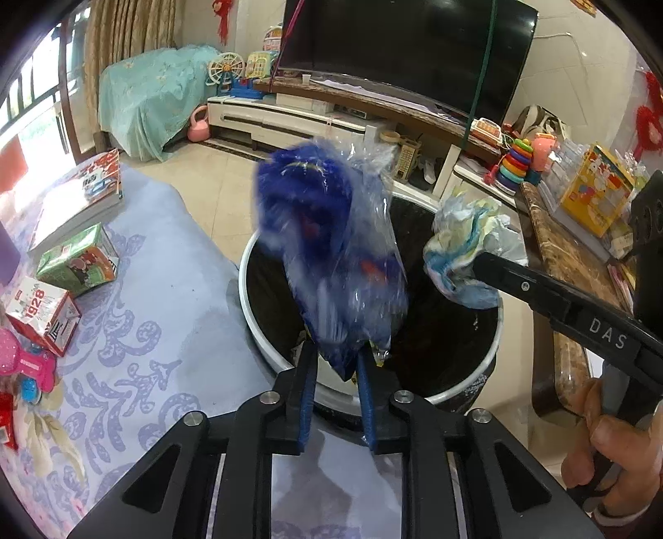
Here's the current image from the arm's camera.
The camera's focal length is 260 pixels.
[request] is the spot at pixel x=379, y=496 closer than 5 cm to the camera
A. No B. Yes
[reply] A.
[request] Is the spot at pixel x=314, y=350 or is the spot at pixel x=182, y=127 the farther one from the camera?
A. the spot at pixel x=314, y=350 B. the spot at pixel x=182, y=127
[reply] B.
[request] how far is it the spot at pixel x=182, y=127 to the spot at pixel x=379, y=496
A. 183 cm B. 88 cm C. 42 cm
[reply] A.
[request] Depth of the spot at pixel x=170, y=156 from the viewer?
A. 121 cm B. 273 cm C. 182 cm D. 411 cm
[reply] A.
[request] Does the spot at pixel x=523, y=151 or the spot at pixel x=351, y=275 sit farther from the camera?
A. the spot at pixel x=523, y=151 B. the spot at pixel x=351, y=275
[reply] A.
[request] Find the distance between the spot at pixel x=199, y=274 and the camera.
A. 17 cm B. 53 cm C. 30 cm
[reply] A.
